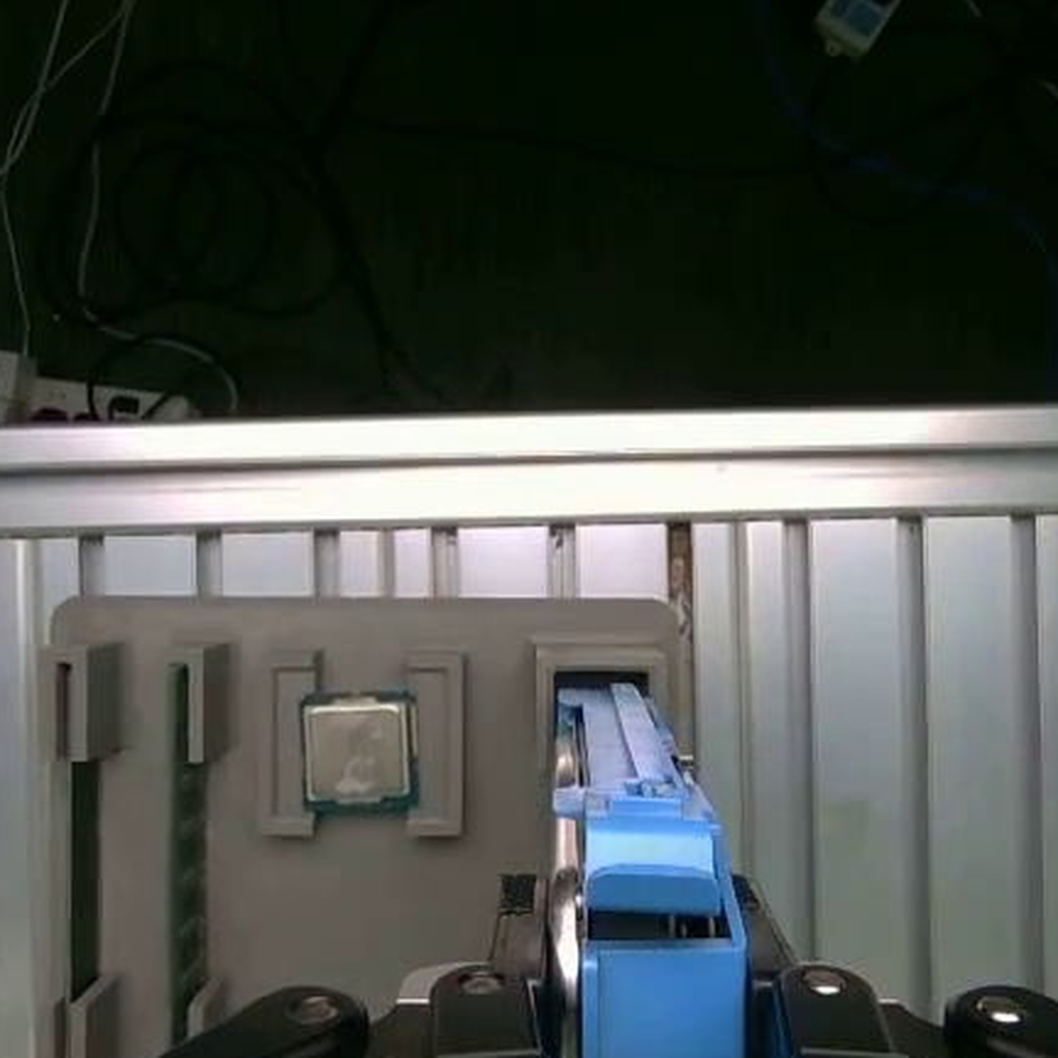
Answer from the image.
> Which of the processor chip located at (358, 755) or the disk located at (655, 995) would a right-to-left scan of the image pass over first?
the disk
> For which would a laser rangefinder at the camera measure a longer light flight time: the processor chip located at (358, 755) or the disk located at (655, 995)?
the processor chip
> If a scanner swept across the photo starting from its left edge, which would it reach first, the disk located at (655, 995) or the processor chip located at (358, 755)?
the processor chip
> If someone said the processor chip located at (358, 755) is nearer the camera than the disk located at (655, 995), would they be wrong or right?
wrong
